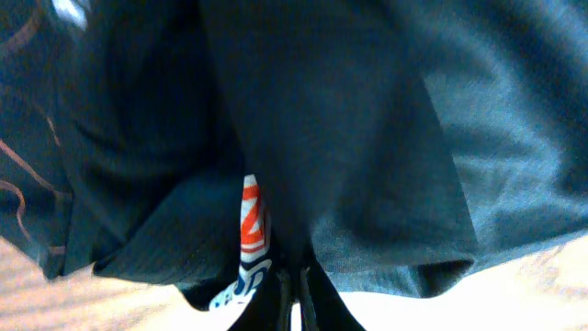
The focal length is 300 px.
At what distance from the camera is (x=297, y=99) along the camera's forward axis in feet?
0.28

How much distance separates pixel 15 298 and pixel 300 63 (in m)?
0.13

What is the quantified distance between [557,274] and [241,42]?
0.14 m

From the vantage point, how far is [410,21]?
0.08 meters

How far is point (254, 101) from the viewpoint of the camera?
0.282 ft

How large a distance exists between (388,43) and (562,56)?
0.05m

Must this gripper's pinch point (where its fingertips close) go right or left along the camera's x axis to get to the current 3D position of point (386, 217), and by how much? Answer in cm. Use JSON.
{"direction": "right", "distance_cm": 3.1}

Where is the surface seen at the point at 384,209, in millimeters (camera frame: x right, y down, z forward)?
(29, 14, 100)

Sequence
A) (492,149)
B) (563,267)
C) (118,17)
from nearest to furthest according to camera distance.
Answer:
1. (118,17)
2. (492,149)
3. (563,267)

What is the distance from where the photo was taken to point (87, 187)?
84mm

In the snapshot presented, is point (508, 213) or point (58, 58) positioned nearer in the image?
point (58, 58)

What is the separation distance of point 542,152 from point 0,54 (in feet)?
0.50

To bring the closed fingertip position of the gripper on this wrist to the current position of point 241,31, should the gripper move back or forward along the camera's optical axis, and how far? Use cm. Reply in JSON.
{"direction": "back", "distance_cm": 1.8}

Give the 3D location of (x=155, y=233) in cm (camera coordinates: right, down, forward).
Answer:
(-4.4, 2.1, 9.2)

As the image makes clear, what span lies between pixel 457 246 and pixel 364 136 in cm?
5.4

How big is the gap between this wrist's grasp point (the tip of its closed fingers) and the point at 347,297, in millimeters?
35

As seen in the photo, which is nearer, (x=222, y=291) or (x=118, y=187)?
(x=118, y=187)

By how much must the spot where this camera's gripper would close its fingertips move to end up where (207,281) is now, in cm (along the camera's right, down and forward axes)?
(-3.1, 0.7, 1.0)

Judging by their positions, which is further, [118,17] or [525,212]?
[525,212]

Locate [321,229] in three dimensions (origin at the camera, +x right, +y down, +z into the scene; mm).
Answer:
(8, 22, 102)

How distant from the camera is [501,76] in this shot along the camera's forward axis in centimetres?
8.5

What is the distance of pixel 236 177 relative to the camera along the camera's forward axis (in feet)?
0.31

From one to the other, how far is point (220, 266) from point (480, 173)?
0.09 meters

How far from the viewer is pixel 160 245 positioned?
93 mm

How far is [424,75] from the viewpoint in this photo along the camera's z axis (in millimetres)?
86

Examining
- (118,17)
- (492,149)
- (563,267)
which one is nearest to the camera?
(118,17)

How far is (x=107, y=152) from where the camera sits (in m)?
0.08
